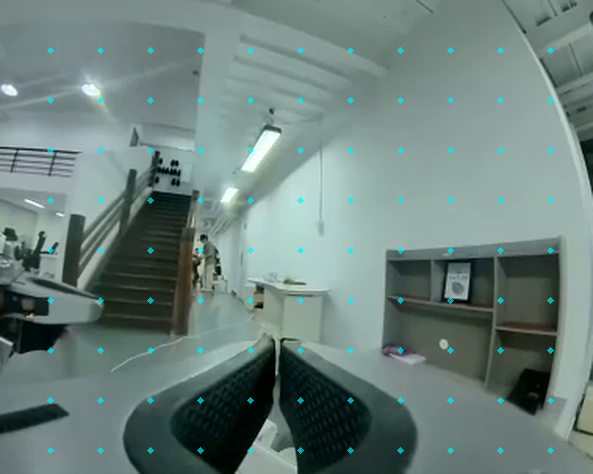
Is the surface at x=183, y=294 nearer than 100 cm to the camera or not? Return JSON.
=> {"value": false}
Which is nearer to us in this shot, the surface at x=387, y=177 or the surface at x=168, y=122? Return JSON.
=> {"value": "surface at x=387, y=177"}
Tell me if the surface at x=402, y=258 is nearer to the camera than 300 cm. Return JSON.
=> {"value": true}
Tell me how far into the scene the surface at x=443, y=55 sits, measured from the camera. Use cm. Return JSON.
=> {"value_cm": 107}
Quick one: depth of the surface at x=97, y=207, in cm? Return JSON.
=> {"value_cm": 275}
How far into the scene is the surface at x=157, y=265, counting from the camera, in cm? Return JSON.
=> {"value_cm": 332}
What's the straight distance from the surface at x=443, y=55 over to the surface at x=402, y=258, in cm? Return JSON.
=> {"value_cm": 126}
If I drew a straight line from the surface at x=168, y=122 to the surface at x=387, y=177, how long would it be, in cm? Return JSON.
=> {"value_cm": 334}
